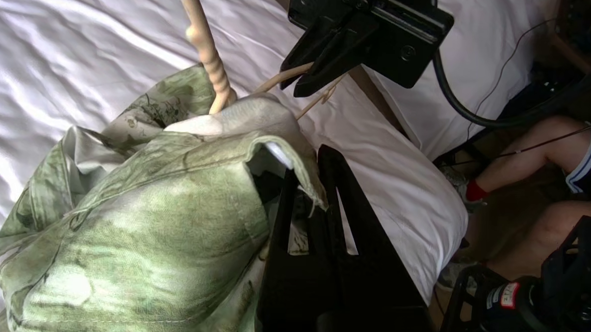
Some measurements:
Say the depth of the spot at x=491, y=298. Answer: 18.9 in
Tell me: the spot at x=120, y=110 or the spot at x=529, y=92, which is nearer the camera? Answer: the spot at x=120, y=110
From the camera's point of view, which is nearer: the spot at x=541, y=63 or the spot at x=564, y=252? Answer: the spot at x=564, y=252
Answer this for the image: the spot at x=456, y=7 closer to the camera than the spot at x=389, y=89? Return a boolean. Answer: true
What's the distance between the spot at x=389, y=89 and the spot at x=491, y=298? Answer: 32.1 in
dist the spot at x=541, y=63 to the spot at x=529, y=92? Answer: 3.6 in
